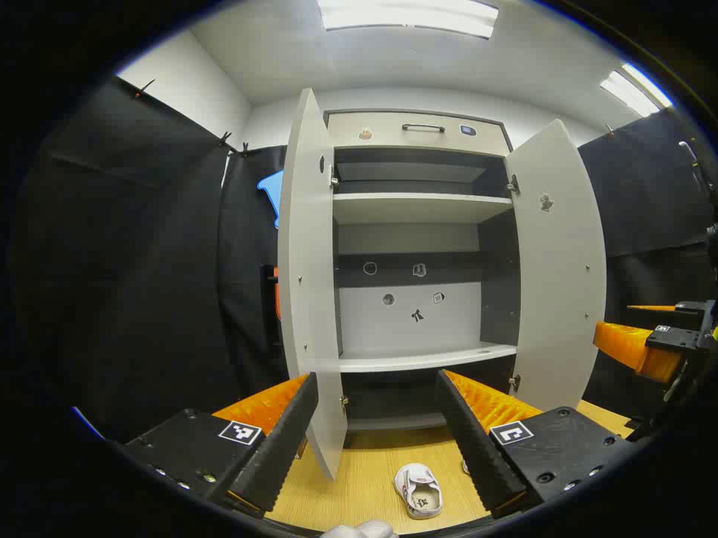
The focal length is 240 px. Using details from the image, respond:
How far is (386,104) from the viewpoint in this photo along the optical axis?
1.357 meters

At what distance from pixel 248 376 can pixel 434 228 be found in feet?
3.577

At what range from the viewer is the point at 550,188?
35.8 centimetres

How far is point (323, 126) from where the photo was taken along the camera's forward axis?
411mm

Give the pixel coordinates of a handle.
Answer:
(422,128)

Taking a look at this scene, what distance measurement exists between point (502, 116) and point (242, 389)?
9.089 feet

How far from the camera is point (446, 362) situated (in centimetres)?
49.0

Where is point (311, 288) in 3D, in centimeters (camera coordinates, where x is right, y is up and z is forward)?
(-7.1, -3.2, 34.8)

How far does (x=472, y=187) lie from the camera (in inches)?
30.72

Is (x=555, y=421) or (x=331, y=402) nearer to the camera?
(x=555, y=421)

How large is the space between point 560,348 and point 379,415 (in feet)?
1.554

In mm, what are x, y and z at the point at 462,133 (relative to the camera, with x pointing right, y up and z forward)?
(294, 464, 556)

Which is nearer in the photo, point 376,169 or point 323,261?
point 323,261

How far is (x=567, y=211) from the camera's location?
0.313 metres

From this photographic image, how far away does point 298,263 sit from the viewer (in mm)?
297

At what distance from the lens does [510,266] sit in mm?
556

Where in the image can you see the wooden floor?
(372, 463)

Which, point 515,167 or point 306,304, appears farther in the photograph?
point 515,167

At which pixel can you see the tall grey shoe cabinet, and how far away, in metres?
(425, 209), 0.617 metres

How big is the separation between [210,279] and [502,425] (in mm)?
1113
